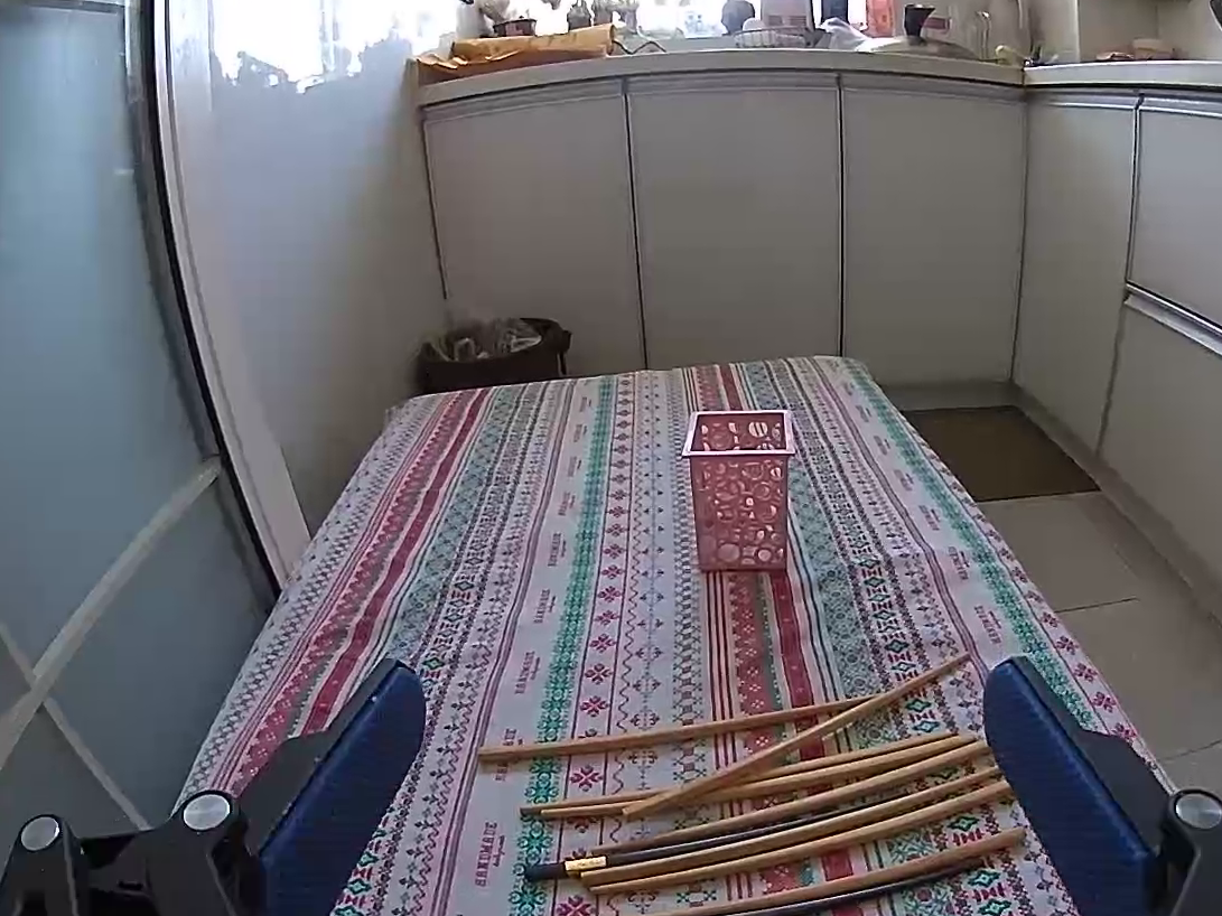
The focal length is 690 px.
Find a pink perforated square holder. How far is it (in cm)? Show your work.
Position in the image: (739, 489)
Edge pixels: (739, 411), (739, 571)
Size in the image = 571 - 411 = 160 px
Real size: about 12.2 cm
Depth = focal length * real size / size in the image = 690 * 12.2 / 160 = 52.6 cm
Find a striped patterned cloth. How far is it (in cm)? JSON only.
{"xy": [530, 596], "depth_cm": 50.8}
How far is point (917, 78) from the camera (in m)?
1.11
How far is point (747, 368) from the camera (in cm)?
88.7
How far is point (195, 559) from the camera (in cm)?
40.3
